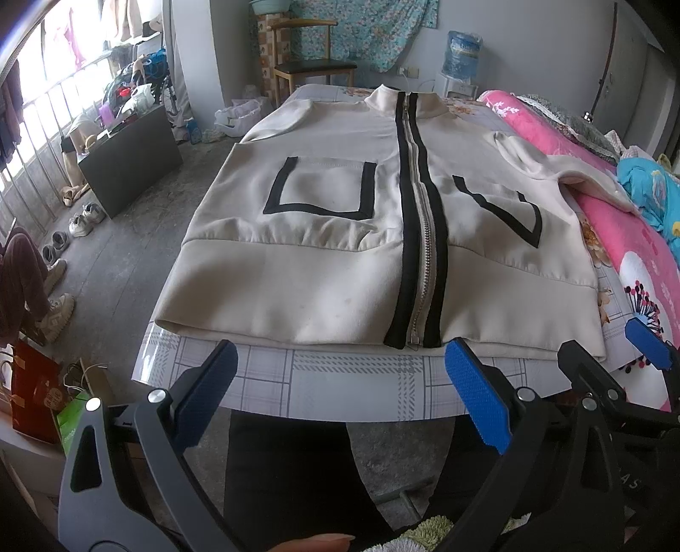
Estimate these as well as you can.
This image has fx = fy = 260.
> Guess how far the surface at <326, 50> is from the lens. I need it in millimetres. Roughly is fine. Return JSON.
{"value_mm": 1234}
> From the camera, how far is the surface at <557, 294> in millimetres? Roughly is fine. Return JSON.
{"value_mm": 204}
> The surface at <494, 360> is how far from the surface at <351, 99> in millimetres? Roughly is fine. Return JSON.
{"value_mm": 602}
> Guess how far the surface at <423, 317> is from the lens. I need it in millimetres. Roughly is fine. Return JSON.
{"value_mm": 191}
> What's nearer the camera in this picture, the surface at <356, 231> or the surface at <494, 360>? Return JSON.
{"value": "surface at <494, 360>"}
